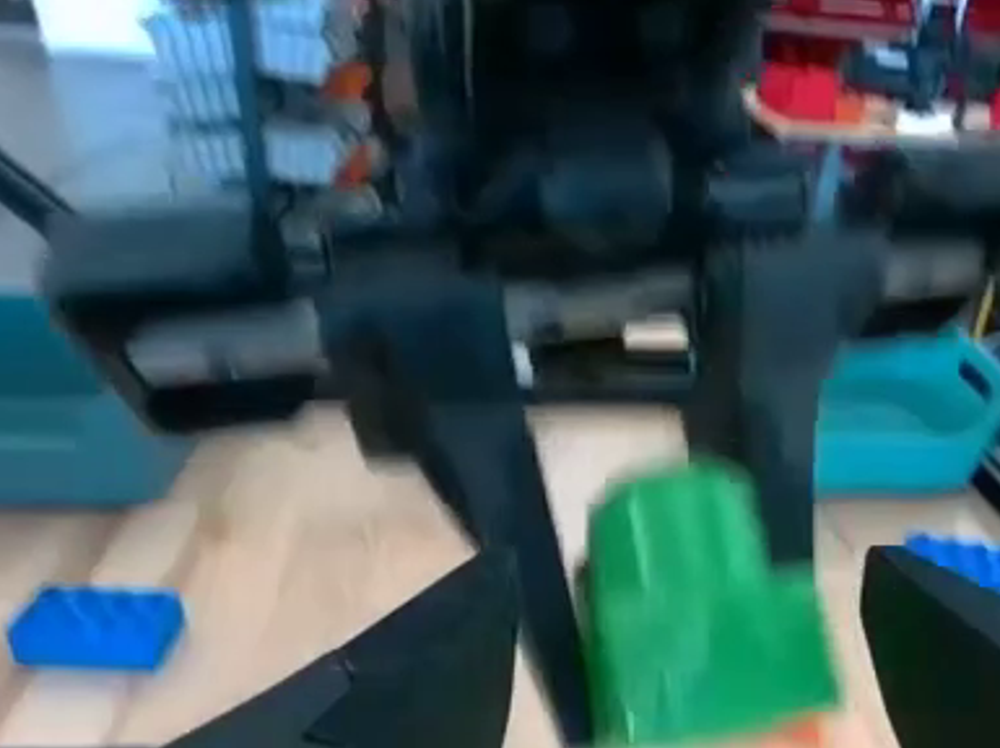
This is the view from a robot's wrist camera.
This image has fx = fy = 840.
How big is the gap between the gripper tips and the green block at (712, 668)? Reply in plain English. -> The green block at (712, 668) is located 1.2 centimetres from the end effector's fingertips.
